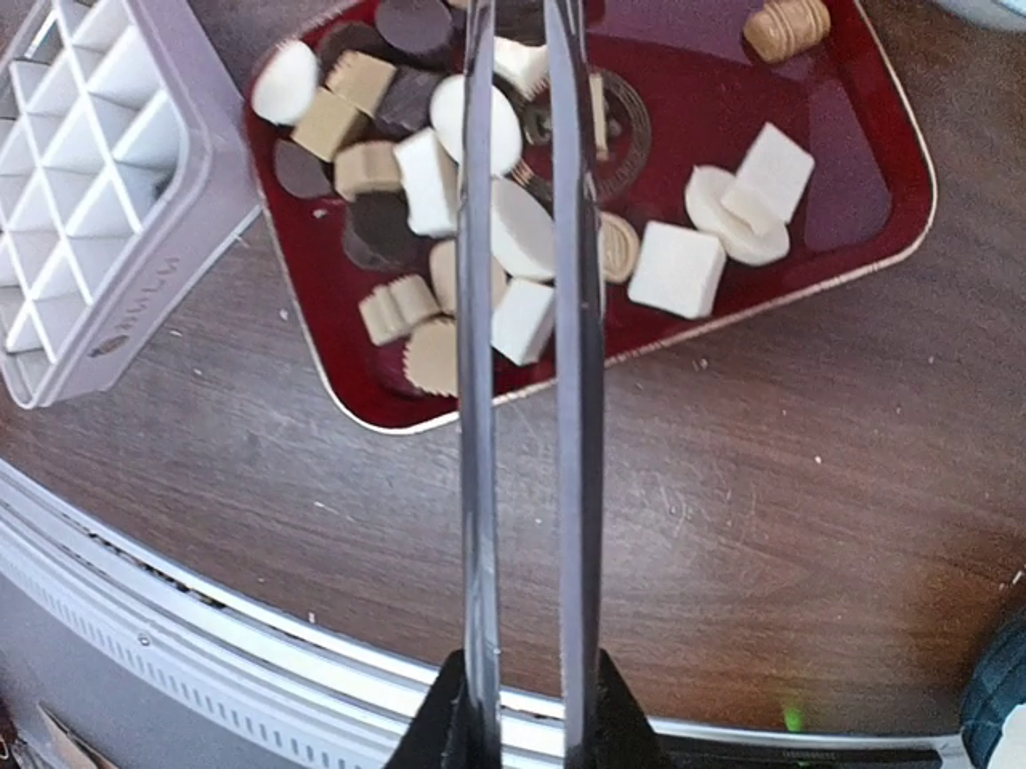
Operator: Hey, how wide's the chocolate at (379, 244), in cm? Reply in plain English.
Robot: 2.4cm, roughly.
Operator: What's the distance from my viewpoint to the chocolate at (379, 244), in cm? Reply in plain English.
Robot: 18.1cm, roughly.
